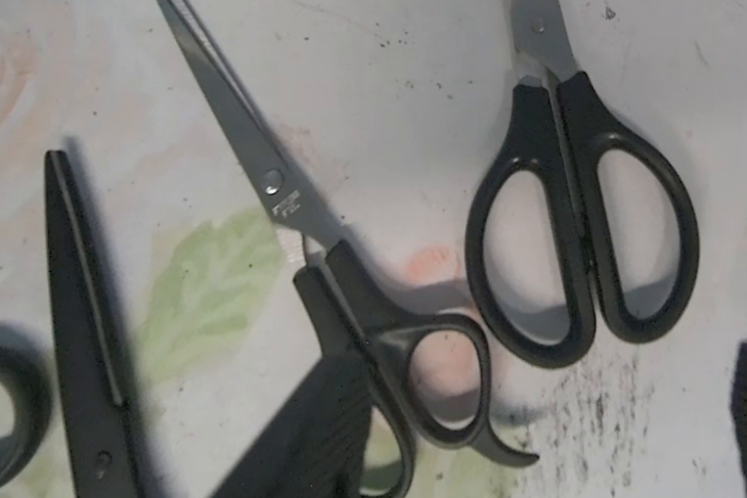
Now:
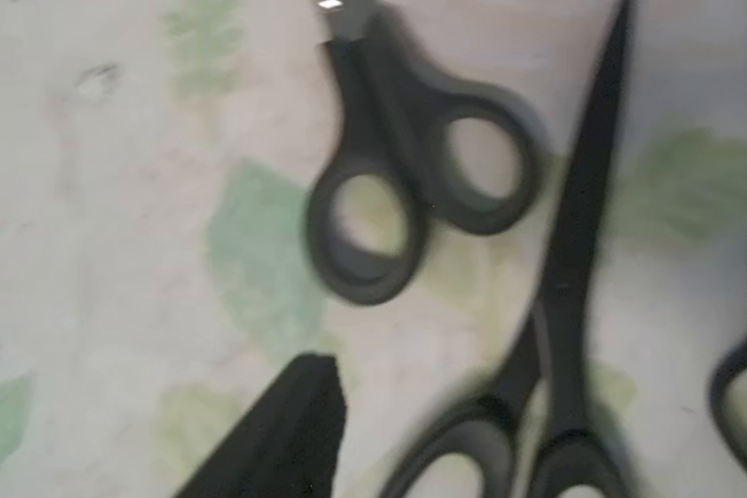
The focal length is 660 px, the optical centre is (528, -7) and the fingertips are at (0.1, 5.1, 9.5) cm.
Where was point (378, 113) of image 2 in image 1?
out of view
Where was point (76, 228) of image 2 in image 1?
out of view
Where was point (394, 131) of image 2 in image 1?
out of view
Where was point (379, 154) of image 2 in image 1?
out of view
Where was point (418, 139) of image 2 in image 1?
out of view
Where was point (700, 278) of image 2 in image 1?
[257, 361]
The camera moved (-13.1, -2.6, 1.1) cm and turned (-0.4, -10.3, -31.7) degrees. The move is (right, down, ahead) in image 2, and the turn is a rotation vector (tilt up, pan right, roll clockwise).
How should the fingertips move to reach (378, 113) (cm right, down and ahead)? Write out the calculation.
In image 1: out of view, so can't triangulate
Depth ≈ 18.2 cm
Right of the camera ≈ -4.1 cm
Down from the camera ≈ 3.1 cm
Offset = (right, down, depth) − fingertips = (-4.1, 3.1, 18.2) − (0.1, 5.1, 9.5) = (-4.2, -2.0, 8.7) cm
Would closing now pinch that exact spot? no
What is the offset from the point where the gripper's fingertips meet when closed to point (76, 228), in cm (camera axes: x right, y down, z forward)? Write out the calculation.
In image 1: out of view, so can't triangulate
Depth ≈ 17.8 cm
Right of the camera ≈ -12.2 cm
Down from the camera ≈ 5.9 cm
Offset = (right, down, depth) − fingertips = (-12.2, 5.9, 17.8) − (0.1, 5.1, 9.5) = (-12.3, 0.8, 8.3) cm
Would closing now pinch that exact spot? no
